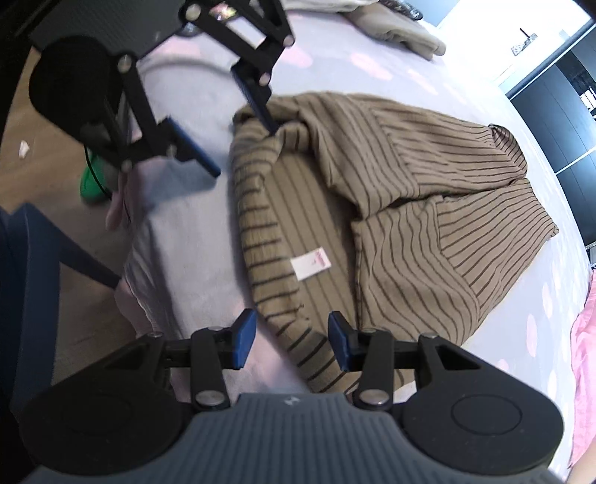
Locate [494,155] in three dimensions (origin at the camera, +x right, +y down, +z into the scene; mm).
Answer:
(349, -164, 369)

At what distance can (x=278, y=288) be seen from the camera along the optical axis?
0.564 ft

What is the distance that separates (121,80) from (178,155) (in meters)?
0.062

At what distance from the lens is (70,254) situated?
0.877 feet

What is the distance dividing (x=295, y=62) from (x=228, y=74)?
101mm

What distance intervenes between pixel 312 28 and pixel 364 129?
0.287m

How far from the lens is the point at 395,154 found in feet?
0.778

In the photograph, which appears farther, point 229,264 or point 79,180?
point 79,180

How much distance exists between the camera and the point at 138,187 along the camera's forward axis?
0.596ft

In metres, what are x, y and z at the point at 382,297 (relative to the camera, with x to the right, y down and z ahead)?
(0.065, 0.034, 0.192)

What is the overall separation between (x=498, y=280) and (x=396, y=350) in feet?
0.863

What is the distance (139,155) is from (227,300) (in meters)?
0.104

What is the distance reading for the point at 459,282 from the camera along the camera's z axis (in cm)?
21.3

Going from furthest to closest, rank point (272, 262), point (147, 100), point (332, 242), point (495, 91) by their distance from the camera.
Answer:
point (495, 91)
point (332, 242)
point (272, 262)
point (147, 100)

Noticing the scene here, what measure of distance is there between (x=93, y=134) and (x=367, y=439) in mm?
155

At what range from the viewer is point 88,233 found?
1.991 ft

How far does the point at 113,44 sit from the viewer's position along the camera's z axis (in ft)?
0.250

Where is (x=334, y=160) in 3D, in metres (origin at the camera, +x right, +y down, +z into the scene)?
(0.032, -0.071, 0.210)

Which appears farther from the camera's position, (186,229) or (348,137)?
(348,137)

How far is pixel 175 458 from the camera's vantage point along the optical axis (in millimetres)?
36

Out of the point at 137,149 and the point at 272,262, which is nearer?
the point at 137,149

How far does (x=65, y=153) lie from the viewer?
0.635m

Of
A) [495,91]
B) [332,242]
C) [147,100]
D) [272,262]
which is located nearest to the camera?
[147,100]
